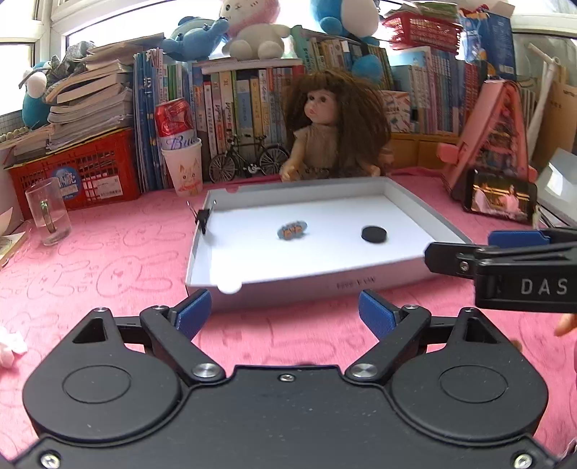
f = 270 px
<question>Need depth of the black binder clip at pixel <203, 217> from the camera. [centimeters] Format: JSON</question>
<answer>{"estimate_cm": 31.9}</answer>
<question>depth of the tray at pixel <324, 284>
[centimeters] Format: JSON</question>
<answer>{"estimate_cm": 22.8}</answer>
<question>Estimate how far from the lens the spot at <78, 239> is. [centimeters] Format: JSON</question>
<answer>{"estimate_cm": 35.1}</answer>
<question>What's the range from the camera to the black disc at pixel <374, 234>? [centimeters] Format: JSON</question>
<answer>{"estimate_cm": 32.9}</answer>
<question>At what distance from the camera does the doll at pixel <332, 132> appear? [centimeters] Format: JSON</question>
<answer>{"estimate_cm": 45.3}</answer>
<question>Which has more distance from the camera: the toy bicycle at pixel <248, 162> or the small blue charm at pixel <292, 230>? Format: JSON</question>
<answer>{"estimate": "toy bicycle"}</answer>
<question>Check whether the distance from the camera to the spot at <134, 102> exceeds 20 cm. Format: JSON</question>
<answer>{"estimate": true}</answer>
